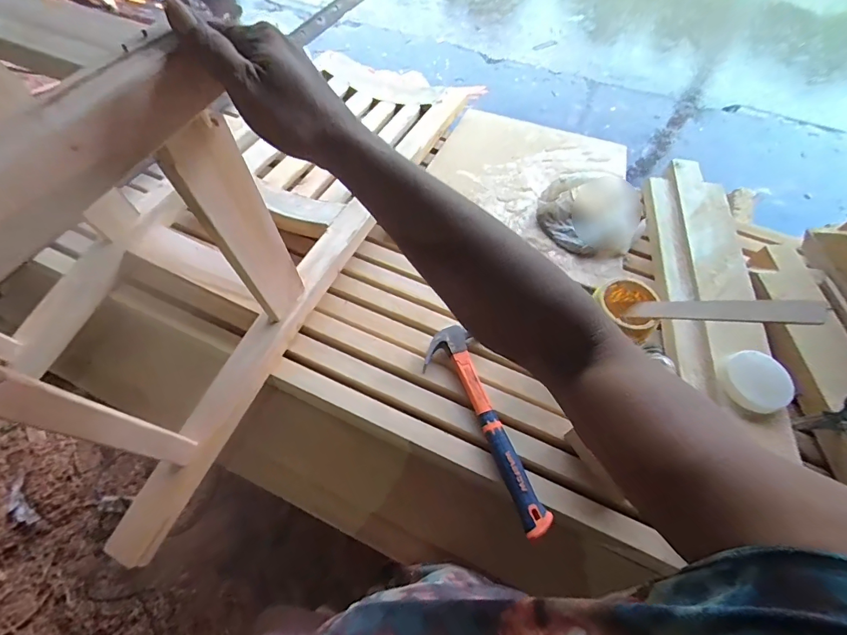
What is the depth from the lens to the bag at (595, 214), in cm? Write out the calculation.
Edges: (535, 216), (642, 215)
True size parallel to the image plane ≈ 20.7 cm
Size in pixels = √((642 - 535)² + (216 - 215)²) = 107 px
Focal length ≈ 410 px
Depth = focal length · true size / size in pixels = 410 · 20.7 / 107 = 79.3 cm
